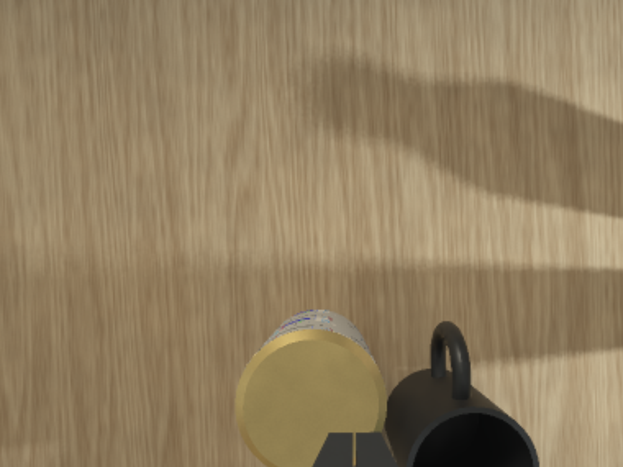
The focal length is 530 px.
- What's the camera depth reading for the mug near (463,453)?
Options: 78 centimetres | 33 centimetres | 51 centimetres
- 33 centimetres
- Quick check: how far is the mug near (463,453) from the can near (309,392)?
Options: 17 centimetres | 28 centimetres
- 17 centimetres
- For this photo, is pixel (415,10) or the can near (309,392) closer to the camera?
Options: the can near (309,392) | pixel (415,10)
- the can near (309,392)
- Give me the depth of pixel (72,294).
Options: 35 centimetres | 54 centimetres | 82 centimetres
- 35 centimetres
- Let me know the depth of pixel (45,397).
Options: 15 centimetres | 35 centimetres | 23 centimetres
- 35 centimetres
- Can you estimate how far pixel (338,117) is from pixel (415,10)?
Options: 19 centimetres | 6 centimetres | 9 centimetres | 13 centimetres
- 9 centimetres
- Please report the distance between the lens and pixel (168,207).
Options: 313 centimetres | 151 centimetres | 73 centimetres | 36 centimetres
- 36 centimetres
